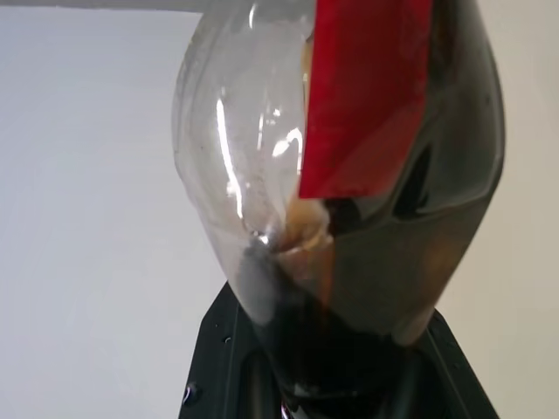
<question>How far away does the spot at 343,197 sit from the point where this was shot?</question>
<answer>3.3 inches</answer>
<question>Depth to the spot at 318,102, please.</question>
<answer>3.5 inches</answer>
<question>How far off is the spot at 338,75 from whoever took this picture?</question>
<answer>3.4 inches</answer>
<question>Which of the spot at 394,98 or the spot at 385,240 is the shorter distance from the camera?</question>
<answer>the spot at 385,240</answer>
